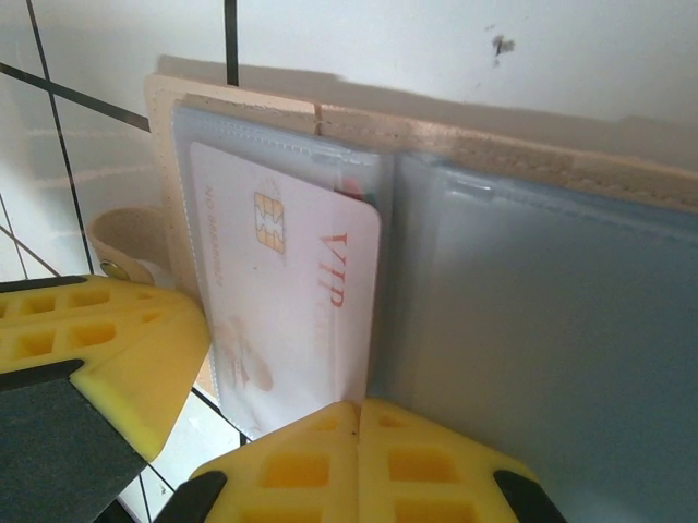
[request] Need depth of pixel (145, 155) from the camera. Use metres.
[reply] ~0.13 metres
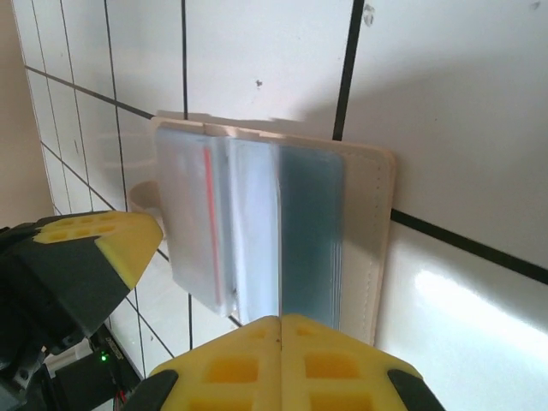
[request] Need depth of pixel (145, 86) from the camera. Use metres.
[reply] ~0.21 metres
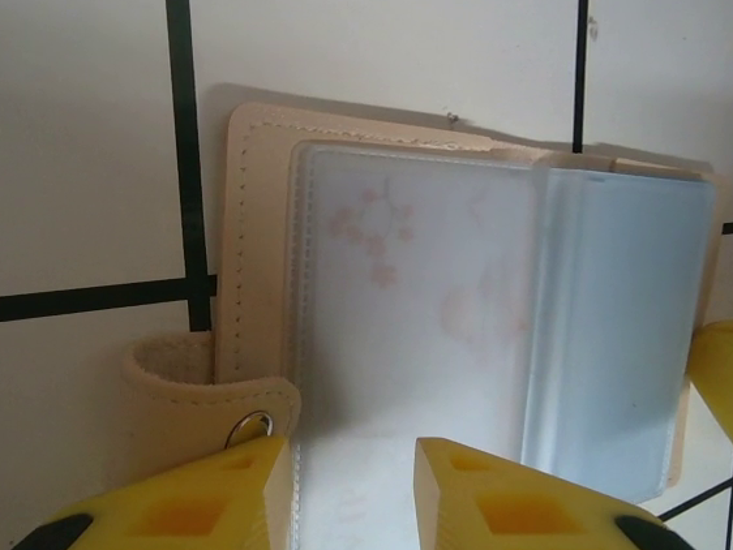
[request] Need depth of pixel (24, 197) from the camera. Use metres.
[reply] ~0.08 metres
